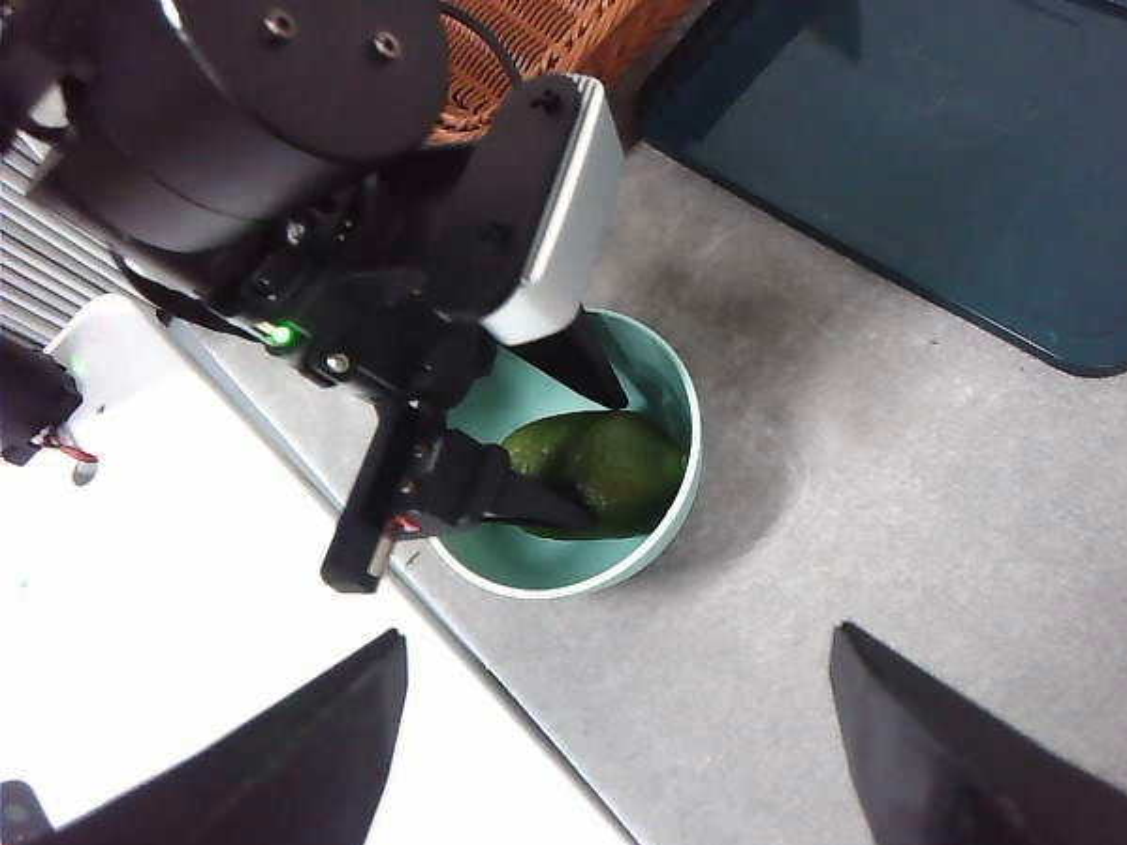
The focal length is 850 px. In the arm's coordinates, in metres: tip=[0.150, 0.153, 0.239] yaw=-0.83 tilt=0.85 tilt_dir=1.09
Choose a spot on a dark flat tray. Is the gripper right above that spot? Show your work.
Dark flat tray: pixel (941, 170)
Going straight down, the gripper lands at: (828, 760)
Offset right in the picture ≈ 0.072 m
Offset up in the picture ≈ 0.242 m
Picture right, in the arm's axes = (cos(yaw), sin(yaw)) = (cos(-0.83), sin(-0.83)) = (0.675, -0.738)
Picture up, in the arm's axes = (-sin(yaw), cos(yaw)) = (0.738, 0.675)
Move = offset right × picture right + offset up × picture up = 0.072 × (0.675, -0.738) + 0.242 × (0.738, 0.675) = (0.227, 0.110) m
Goal = tip + move = (0.150, 0.153) + (0.227, 0.110) = (0.377, 0.263) m
Length of the move = √(0.227² + 0.110²) = 0.252 m
Lined up (within 0.02 m)? 0.252 ≥ 0.02, so no
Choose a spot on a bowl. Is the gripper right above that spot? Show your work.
Bowl: pixel (672, 386)
Going straight down, the gripper lands at: (828, 760)
Offset right in the picture ≈ -0.041 m
Offset up in the picture ≈ 0.135 m
Picture right, in the arm's axes = (cos(yaw), sin(yaw)) = (cos(-0.83), sin(-0.83)) = (0.675, -0.738)
Picture up, in the arm's axes = (-sin(yaw), cos(yaw)) = (0.738, 0.675)
Move = offset right × picture right + offset up × picture up = -0.041 × (0.675, -0.738) + 0.135 × (0.738, 0.675) = (0.072, 0.121) m
Goal = tip + move = (0.150, 0.153) + (0.072, 0.121) = (0.222, 0.274) m
Length of the move = √(0.072² + 0.121²) = 0.141 m
Lined up (within 0.02 m)? 0.141 ≥ 0.02, so no
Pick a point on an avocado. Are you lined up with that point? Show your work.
Avocado: pixel (593, 473)
Going straight down, the gripper lands at: (828, 760)
Offset right in the picture ≈ -0.070 m
Offset up in the picture ≈ 0.099 m
Picture right, in the arm's axes = (cos(yaw), sin(yaw)) = (cos(-0.83), sin(-0.83)) = (0.675, -0.738)
Picture up, in the arm's axes = (-sin(yaw), cos(yaw)) = (0.738, 0.675)
Move = offset right × picture right + offset up × picture up = -0.070 × (0.675, -0.738) + 0.099 × (0.738, 0.675) = (0.026, 0.118) m
Goal = tip + move = (0.150, 0.153) + (0.026, 0.118) = (0.176, 0.271) m
Length of the move = √(0.026² + 0.118²) = 0.121 m
Lined up (within 0.02 m)? 0.121 ≥ 0.02, so no
